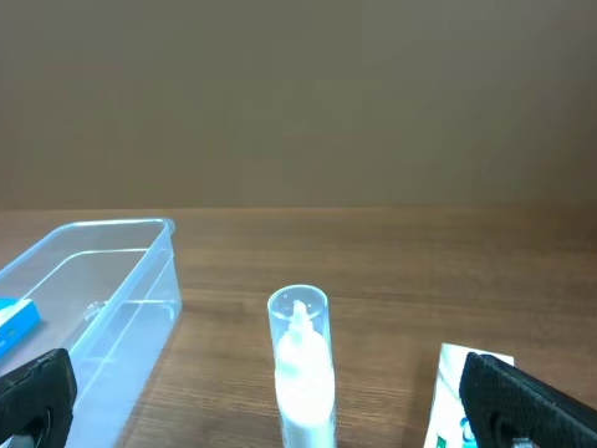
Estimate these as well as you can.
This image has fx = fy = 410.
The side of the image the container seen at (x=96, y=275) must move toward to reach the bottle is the right.
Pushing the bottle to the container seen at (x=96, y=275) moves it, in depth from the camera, farther
